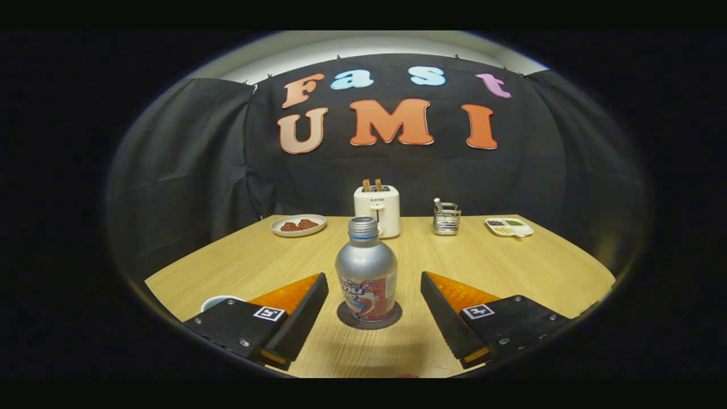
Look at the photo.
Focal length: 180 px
the wooden table seen at [511, 261] depth: 350 mm
depth order the dark round coaster seen at [369, 320] vs the small divided dish seen at [509, 226] - farther: the small divided dish
the spot at pixel [347, 318] depth estimate: 247 mm
range the dark round coaster seen at [369, 320] to the wooden table seen at [511, 261]: 396 mm
sensor-to-spot at pixel [268, 266] distance: 418 mm
